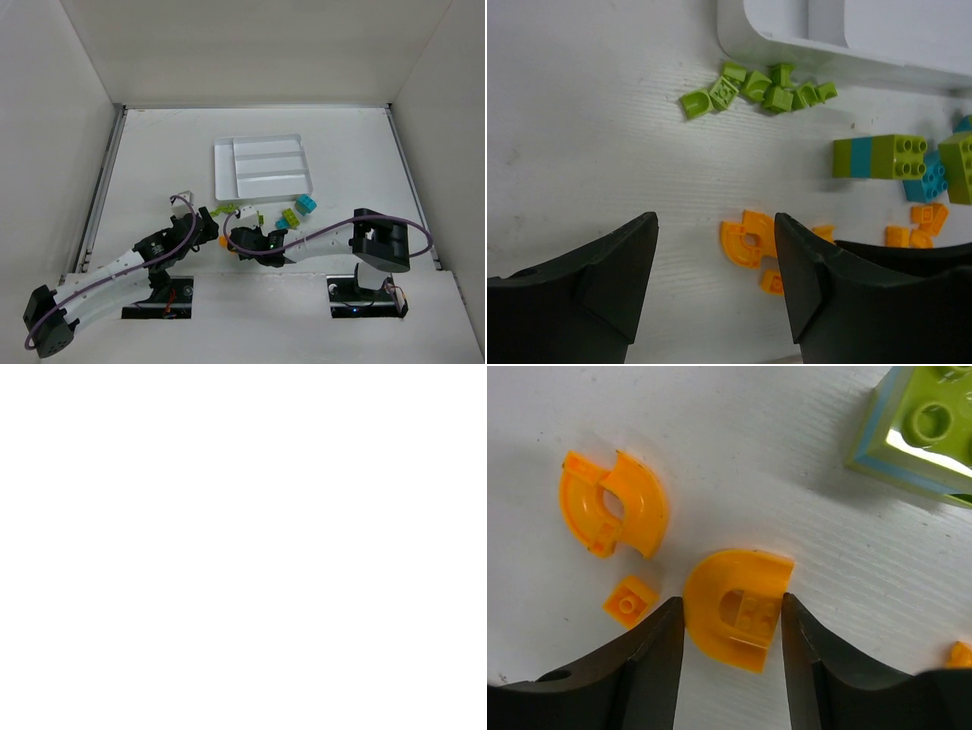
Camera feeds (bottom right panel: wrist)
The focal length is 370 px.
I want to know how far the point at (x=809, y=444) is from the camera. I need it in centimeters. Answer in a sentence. The point at (x=809, y=444) sits 14.3 centimeters from the camera.
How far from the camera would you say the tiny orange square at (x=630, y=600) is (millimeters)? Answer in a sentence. In this image, the depth of the tiny orange square at (x=630, y=600) is roughly 152 millimeters.
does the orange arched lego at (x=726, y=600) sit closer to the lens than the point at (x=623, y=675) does No.
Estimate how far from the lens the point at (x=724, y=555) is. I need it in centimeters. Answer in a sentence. From the lens, the point at (x=724, y=555) is about 14.9 centimeters away.
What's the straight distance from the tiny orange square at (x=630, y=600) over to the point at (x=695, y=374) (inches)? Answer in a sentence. In the real scene, the tiny orange square at (x=630, y=600) and the point at (x=695, y=374) are separated by 3.7 inches, point to point.
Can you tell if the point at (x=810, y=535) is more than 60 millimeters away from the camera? Yes.
